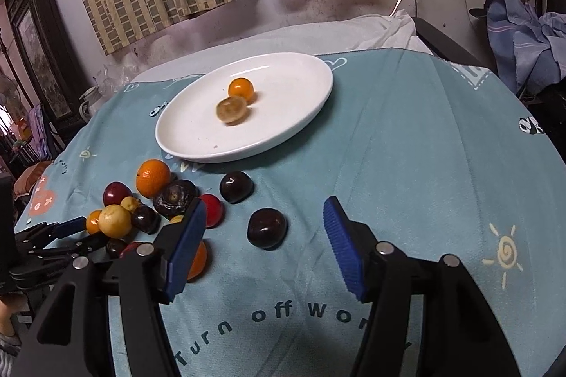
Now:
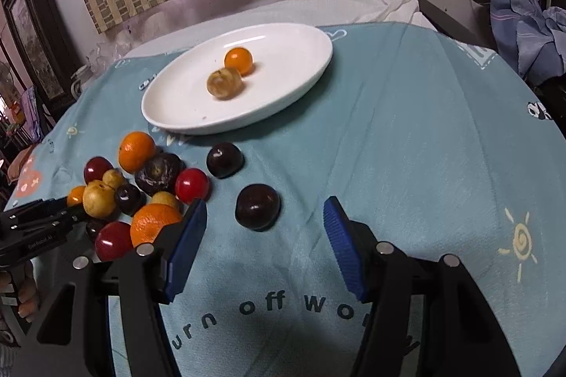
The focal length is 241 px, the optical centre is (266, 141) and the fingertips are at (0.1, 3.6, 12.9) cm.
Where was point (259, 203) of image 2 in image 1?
[268, 225]
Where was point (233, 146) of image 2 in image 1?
[243, 174]
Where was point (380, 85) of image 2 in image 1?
[377, 113]
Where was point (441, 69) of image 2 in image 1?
[434, 94]
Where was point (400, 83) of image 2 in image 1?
[395, 110]
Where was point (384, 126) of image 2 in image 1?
[380, 153]
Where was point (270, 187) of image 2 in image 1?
[277, 211]
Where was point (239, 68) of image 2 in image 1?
[245, 98]
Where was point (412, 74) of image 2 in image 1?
[407, 101]
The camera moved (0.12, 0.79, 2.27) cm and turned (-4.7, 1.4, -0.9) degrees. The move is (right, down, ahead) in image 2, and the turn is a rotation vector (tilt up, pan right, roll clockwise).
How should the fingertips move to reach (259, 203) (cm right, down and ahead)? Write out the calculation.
Match in image 1: (268, 225)
Lens distortion: small
With the camera's turn undone = (268, 225) rotated by (4.7, -1.4, 0.9) degrees = (261, 203)
Shift in x = 261 - 259 = 2 px, too small to triangulate
Estimated depth ≈ 15.1 cm
Right of the camera = (x - centre x) * depth / focal length = (259 - 266) * 15.1 / 241 = -0.4 cm
Down from the camera = (y - centre y) * depth / focal length = (203 - 141) * 15.1 / 241 = 3.9 cm
From the fingertips = (right, down, depth) - fingertips = (-0.4, 3.9, 15.1) - (0.1, 3.6, 12.9) = (-0.5, 0.3, 2.2) cm
Between the fingers? no
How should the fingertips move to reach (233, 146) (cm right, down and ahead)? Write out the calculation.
Match in image 1: (243, 174)
Lens distortion: small
With the camera's turn undone = (243, 174) rotated by (4.7, -1.4, 0.9) degrees = (237, 154)
Shift in y = 154 - 146 = 8 px, too small to triangulate
Estimated depth ≈ 20.3 cm
Right of the camera = (x - centre x) * depth / focal length = (233 - 266) * 20.3 / 241 = -2.8 cm
Down from the camera = (y - centre y) * depth / focal length = (146 - 141) * 20.3 / 241 = 0.4 cm
From the fingertips = (right, down, depth) - fingertips = (-2.8, 0.4, 20.3) - (0.1, 3.6, 12.9) = (-2.9, -3.2, 7.4) cm
Between the fingers? no
